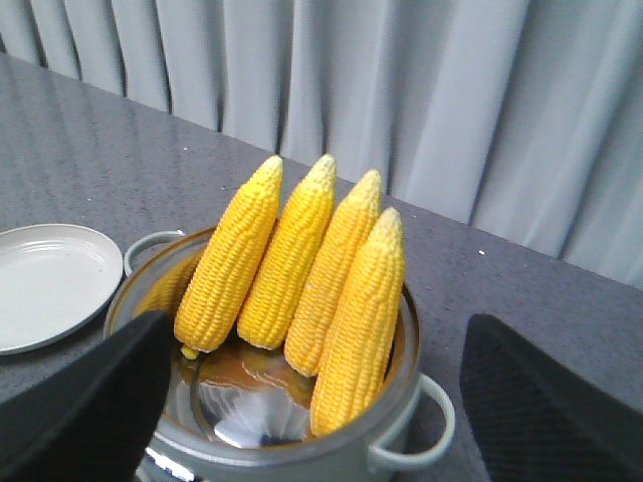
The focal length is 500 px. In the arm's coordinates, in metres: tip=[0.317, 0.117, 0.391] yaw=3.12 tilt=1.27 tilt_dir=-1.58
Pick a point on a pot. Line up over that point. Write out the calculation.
Pot: pixel (228, 426)
Spot straight below the gripper: below the image
Gap right in the image ≈ -0.068 m
Gap up in the image ≈ 0.134 m
Image right, in the arm's axes = (cos(yaw), sin(yaw)) = (cos(3.12), sin(3.12)) = (-1.000, 0.022)
Image up, in the arm's axes = (-sin(yaw), cos(yaw)) = (-0.022, -1.000)
Move = gap right × image right + gap up × image up = -0.068 × (-1.000, 0.022) + 0.134 × (-0.022, -1.000) = (0.065, -0.135) m
Goal = tip + move = (0.317, 0.117) + (0.065, -0.135) = (0.382, -0.018) m
Distance to move = √(0.065² + (-0.135)²) = 0.150 m
Lined up before moving (within 0.02 m)? 0.150 ≥ 0.02, so no
